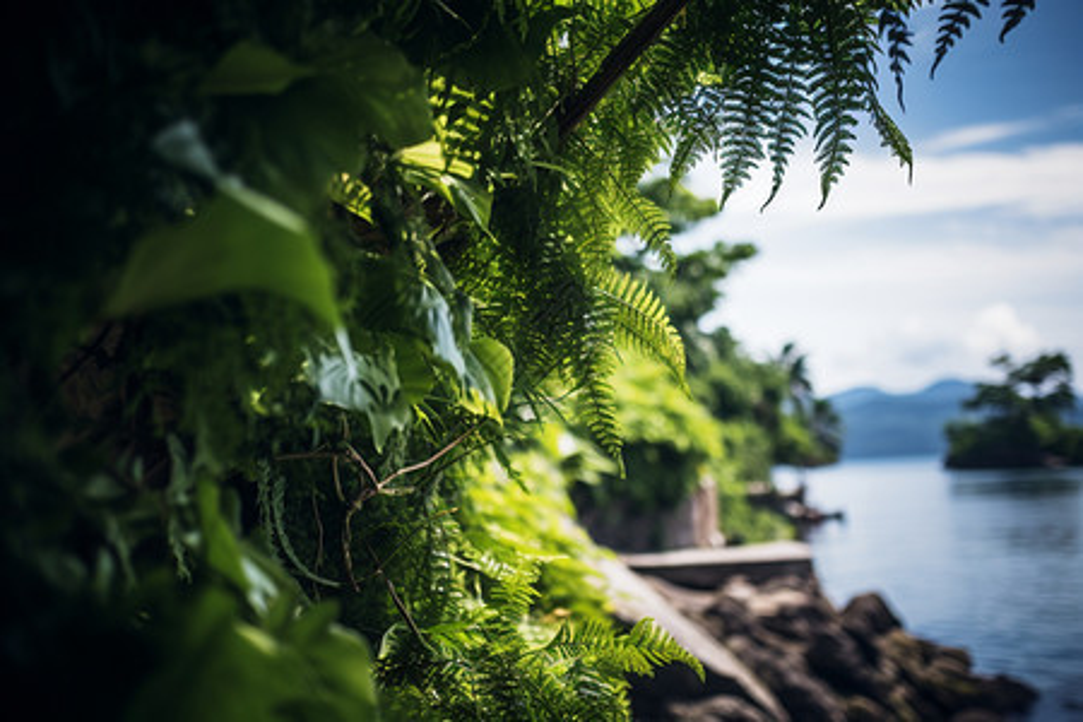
Estimate how far from the lens pixel (362,540) is. Report lengths in m. Roughly 0.855m.
what's the real distance pixel (340,56) to the fern frond @ (788,104)
Report lengths in m. Roughly 0.412m in a straight line.
What's the distance to the fern frond @ (788,104) from the camera position? Report lengths in m. 0.734m.
Give me the depth of pixel (68,46). Report lengths in m. The camera is 0.422m from pixel (68,46).
So how far away from us is pixel (340,56) in this picture? Report lengths in m. I'd say 0.491m.
From the camera, how far is pixel (381,277)? Report lengths in m. I'd say 0.584m.
How far would I have to move to get from pixel (68,46) to pixel (362,540) in a straight line? Report lengths in m. About 0.552m apart.
